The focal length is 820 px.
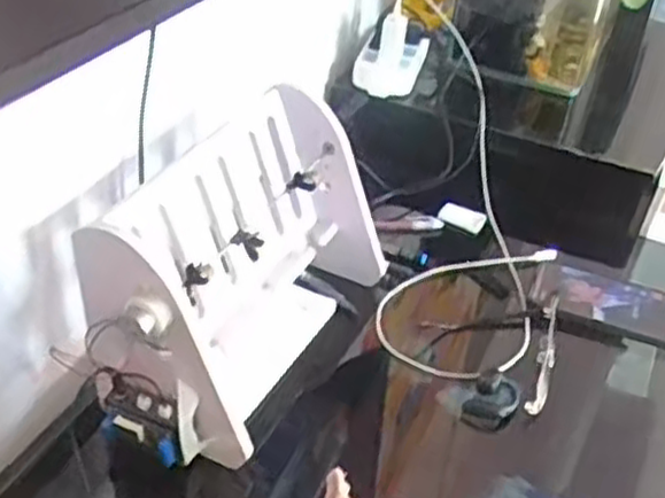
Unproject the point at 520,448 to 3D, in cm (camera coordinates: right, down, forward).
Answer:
(19.1, 20.2, 83.3)

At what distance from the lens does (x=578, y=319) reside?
76.8 centimetres

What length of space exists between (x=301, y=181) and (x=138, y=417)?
0.752ft

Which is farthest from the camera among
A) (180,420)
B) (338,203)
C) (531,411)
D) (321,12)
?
(321,12)

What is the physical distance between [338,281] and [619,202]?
1.193ft

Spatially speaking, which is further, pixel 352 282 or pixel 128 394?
pixel 352 282

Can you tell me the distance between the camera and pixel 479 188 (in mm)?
908

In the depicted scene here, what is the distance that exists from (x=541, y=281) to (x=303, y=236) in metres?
0.243

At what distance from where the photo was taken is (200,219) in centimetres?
65.2

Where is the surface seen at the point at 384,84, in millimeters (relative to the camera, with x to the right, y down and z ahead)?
(62, -199, 993)

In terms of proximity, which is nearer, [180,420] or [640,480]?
[180,420]

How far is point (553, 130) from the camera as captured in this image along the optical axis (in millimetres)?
1083

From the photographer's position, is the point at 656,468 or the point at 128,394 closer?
the point at 128,394

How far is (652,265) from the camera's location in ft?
2.973

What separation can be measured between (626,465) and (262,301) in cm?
40.4

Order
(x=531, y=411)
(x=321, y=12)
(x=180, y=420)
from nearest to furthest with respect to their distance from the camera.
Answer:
(x=180, y=420), (x=531, y=411), (x=321, y=12)

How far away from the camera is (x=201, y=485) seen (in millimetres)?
766

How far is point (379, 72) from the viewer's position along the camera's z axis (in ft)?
3.228

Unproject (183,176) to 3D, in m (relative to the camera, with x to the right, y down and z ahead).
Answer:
(-0.116, -0.057, 0.637)

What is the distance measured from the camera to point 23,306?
60.4 cm

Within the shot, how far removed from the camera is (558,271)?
0.821 meters

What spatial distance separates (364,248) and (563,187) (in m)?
0.300

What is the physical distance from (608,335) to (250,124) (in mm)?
385
